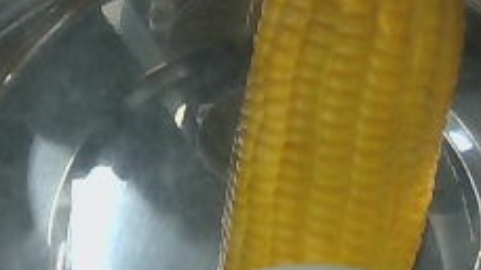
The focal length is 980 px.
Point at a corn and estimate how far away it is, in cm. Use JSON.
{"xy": [353, 72], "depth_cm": 22.2}
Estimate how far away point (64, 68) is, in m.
0.256
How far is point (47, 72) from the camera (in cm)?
25.0
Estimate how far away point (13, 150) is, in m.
0.263
